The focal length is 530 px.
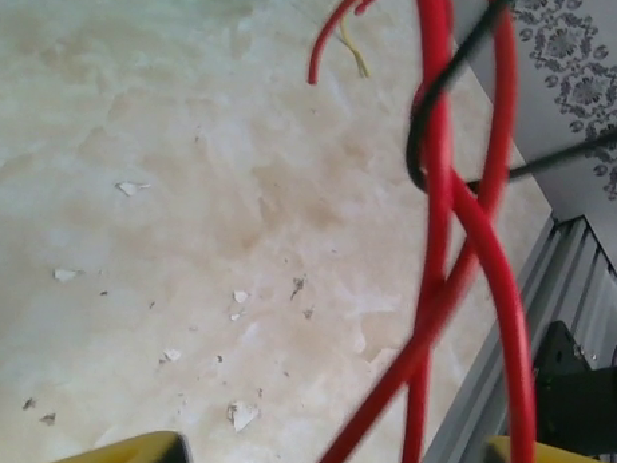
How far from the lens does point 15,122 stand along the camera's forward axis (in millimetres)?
222

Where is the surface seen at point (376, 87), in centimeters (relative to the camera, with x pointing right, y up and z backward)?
(5.4, 11.3, -42.1)

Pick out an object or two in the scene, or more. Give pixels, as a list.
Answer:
- black cable [445, 71]

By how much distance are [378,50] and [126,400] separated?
0.35m

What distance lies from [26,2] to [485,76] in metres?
0.48

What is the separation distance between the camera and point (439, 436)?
0.32 metres

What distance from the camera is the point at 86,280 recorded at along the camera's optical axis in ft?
0.71

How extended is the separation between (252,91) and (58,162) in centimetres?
13.2

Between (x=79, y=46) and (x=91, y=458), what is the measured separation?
227mm

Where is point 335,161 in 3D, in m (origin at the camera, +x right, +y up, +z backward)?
(0.018, 0.046, -0.352)

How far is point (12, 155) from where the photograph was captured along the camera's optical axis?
0.22 meters

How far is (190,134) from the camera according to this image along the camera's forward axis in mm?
280

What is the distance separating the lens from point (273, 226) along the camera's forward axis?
0.963ft

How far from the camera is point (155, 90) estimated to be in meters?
0.28

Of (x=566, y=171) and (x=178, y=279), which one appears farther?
(x=566, y=171)

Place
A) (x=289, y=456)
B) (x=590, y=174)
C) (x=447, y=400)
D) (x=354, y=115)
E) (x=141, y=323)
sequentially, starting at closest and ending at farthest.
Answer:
(x=141, y=323), (x=289, y=456), (x=447, y=400), (x=354, y=115), (x=590, y=174)

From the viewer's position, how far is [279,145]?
32.1 cm

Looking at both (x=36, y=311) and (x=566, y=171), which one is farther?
(x=566, y=171)
